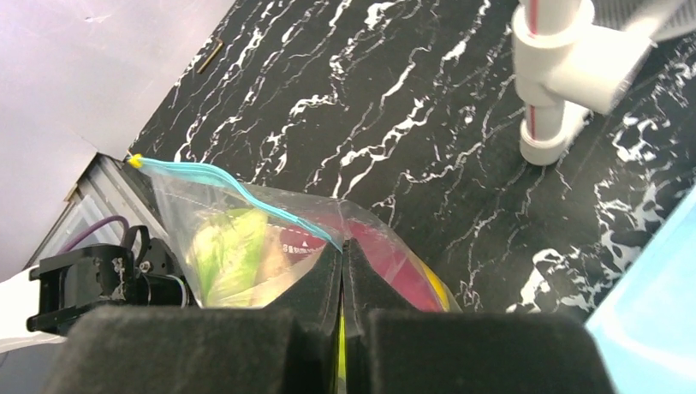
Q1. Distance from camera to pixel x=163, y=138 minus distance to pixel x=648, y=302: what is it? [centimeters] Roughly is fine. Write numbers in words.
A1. Thirty centimetres.

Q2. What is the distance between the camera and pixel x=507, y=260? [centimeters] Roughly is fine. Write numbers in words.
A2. Thirty-one centimetres.

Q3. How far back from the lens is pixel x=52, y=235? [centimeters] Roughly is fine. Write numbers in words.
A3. Sixty-one centimetres.

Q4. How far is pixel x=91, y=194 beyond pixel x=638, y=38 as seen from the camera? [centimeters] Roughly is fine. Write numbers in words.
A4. Forty-two centimetres.

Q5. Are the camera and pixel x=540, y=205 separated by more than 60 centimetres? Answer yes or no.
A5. No.

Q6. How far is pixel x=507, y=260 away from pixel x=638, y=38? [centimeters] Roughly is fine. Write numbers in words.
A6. Nineteen centimetres.

